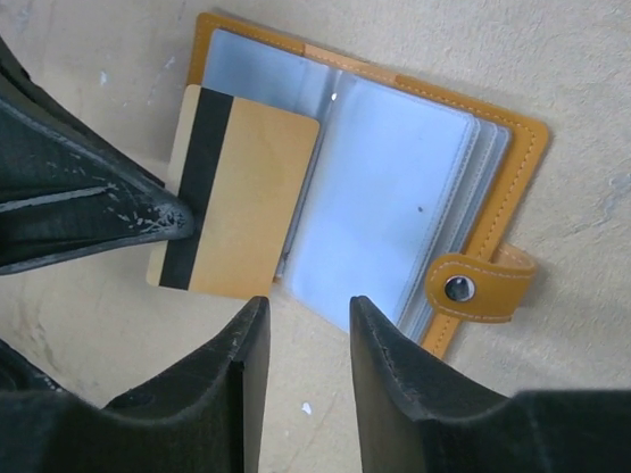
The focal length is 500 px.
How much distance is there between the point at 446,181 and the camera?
17.0 cm

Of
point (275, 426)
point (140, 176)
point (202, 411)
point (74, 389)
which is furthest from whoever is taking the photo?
point (74, 389)

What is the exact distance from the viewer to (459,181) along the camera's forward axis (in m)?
0.167

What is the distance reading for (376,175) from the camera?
186 millimetres

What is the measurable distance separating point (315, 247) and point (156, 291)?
124 mm

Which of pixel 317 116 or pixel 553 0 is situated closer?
pixel 553 0

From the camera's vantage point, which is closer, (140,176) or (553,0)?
(553,0)

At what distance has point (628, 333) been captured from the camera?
160mm

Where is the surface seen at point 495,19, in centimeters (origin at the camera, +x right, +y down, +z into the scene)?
(6.0, -7.3, 16.8)

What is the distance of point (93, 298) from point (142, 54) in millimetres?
159

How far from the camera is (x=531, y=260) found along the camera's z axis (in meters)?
0.171

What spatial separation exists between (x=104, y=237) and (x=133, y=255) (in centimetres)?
10.5

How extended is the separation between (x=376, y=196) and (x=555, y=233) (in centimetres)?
6.3

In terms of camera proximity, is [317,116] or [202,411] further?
[317,116]

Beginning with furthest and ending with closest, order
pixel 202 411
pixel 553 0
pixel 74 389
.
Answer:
pixel 74 389 > pixel 553 0 > pixel 202 411

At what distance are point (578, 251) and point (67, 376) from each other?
0.344 meters

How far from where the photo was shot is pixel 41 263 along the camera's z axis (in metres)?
0.177

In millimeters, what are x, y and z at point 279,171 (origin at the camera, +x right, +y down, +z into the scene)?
(-15, -26, 200)

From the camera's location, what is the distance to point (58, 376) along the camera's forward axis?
363mm

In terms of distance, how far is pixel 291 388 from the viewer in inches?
9.51

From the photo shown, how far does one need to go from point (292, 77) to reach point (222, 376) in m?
0.147

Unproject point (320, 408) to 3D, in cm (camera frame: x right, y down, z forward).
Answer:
(0.2, 8.3, 23.4)

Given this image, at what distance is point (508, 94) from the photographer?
16.9 centimetres
